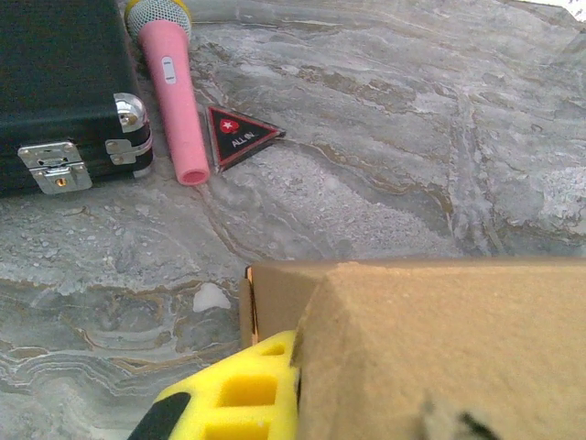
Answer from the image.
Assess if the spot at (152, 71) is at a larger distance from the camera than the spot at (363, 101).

Nope.

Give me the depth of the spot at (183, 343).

About 19.9 cm.

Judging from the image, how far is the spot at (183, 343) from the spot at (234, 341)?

About 2.8 cm.

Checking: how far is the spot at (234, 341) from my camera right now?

About 20.5 cm.

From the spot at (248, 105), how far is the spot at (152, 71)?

About 7.9 cm.

